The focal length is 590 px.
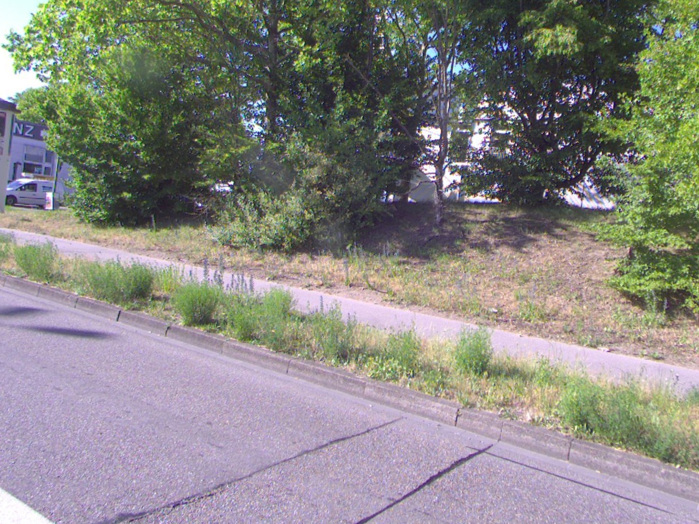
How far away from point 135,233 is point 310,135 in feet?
18.2

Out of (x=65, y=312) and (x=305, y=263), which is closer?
(x=65, y=312)

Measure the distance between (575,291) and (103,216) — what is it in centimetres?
1362

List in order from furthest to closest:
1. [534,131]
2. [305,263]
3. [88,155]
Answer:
[88,155], [534,131], [305,263]

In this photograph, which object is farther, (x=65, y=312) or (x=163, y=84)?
(x=163, y=84)

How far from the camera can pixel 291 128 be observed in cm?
1630

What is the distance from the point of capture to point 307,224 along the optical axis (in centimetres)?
1414

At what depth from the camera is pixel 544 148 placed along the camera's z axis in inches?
638

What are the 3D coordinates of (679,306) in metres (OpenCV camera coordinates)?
(5.55, 0.74, 9.49)

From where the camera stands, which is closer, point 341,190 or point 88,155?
point 341,190

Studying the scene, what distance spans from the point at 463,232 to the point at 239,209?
5.73 meters

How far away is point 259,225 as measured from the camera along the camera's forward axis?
14.4m

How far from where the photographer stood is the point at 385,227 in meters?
14.8

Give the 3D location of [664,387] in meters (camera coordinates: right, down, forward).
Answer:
(3.16, 1.22, 5.70)

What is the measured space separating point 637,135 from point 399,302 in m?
5.59

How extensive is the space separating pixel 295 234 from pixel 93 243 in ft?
19.0

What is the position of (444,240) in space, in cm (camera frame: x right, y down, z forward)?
(220, -48, 1347)

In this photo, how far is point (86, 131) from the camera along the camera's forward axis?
700 inches

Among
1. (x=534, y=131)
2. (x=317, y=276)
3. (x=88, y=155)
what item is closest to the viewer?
(x=317, y=276)

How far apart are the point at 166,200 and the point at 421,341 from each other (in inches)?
553

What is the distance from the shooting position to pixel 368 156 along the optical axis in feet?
49.1

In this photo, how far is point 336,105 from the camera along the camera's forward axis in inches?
673

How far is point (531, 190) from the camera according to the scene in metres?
15.8
